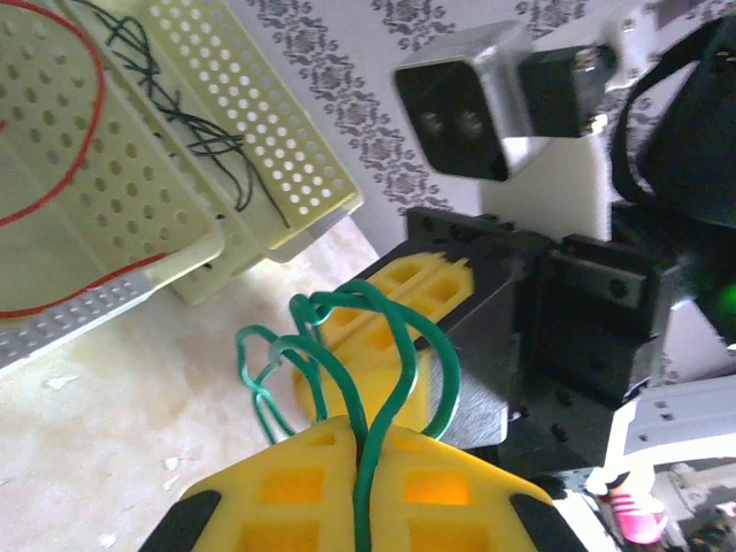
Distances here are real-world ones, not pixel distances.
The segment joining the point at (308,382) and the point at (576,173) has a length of 10.3 cm.
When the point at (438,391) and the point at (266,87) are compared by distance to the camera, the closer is the point at (438,391).
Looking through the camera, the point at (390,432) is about 8.5 cm away.
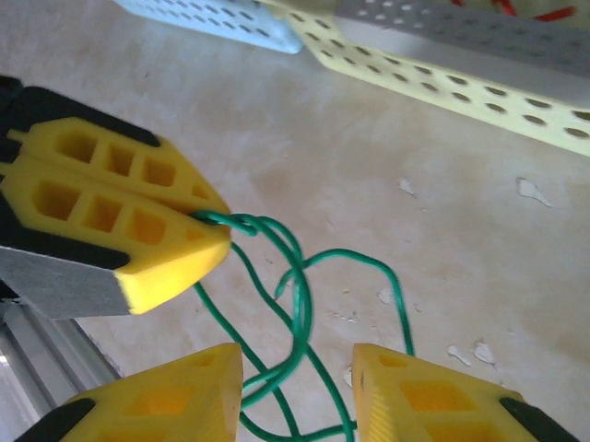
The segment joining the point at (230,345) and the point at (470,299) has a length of 11.6 cm.
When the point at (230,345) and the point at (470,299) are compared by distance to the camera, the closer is the point at (230,345).
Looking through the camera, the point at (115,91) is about 30.8 cm away.
